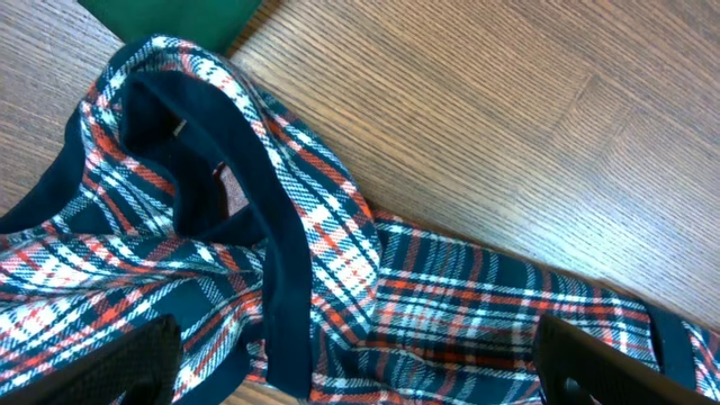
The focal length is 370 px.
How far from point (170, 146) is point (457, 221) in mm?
156

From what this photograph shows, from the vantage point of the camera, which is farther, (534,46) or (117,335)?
(534,46)

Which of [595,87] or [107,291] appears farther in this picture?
[595,87]

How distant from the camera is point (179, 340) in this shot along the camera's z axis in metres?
0.10

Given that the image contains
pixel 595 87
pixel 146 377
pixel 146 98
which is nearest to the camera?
pixel 146 377

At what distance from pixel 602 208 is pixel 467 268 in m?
0.10

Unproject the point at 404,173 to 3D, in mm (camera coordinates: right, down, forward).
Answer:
(24, -16, 200)

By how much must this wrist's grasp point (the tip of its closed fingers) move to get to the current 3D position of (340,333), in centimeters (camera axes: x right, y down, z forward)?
(-0.9, 3.1, 8.4)

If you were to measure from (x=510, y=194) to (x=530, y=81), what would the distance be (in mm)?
63

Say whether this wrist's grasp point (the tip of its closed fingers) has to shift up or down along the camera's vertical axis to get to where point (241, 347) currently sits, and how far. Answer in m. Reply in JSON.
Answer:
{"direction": "down", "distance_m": 0.038}

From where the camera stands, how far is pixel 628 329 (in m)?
0.22

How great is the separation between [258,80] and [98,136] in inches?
2.86

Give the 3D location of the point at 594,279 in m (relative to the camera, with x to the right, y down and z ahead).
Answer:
(0.153, 0.050, 0.236)

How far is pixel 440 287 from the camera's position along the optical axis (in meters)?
0.20

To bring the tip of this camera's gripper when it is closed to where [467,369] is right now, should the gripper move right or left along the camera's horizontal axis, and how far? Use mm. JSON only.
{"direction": "right", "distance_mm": 61}

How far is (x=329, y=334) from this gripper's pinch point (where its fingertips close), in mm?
87

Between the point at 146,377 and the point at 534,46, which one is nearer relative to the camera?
the point at 146,377

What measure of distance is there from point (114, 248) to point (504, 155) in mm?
197

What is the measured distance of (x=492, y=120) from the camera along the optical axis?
199 mm

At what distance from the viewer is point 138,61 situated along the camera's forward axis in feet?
0.46

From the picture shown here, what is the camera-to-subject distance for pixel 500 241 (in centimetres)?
21.9

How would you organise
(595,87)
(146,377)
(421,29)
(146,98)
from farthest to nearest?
1. (595,87)
2. (421,29)
3. (146,98)
4. (146,377)

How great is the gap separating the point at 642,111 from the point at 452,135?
116mm

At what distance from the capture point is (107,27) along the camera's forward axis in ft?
0.49

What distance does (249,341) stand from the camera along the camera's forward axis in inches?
7.35

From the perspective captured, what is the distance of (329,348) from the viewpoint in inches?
6.90

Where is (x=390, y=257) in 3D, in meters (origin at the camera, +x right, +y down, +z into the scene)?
(0.016, 0.029, 0.194)
